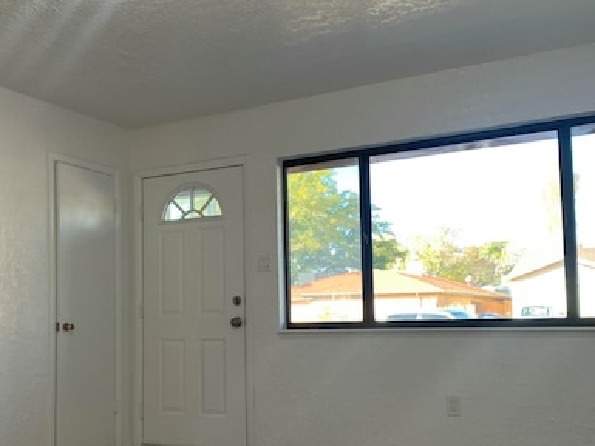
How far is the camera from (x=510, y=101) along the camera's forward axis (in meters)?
4.31

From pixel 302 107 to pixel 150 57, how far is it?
124cm

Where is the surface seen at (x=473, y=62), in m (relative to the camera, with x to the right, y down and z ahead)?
(1.03, -0.94, 4.36)

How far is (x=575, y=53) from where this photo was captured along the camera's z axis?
4176 millimetres

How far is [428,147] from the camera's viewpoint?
4.62 m

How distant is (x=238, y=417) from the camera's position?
16.1ft

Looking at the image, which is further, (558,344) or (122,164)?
(122,164)

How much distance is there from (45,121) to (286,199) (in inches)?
68.4

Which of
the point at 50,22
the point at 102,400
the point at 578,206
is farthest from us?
the point at 102,400

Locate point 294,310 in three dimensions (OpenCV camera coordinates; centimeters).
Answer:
(-2, 61, 492)

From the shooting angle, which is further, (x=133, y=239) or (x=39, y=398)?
(x=133, y=239)

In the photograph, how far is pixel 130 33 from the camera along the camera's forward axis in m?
3.70

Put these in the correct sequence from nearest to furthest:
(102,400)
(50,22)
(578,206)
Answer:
(50,22) → (578,206) → (102,400)

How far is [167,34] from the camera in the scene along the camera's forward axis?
3742 mm

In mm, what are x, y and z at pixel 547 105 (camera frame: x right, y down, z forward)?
(1413, -661, 4208)

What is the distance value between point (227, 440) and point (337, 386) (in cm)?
94

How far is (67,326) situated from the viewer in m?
4.72

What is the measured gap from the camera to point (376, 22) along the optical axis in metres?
3.73

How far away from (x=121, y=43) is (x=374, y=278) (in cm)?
214

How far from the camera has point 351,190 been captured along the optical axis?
484cm

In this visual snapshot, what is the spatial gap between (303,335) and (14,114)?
2.38 meters

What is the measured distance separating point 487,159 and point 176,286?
2.37 m
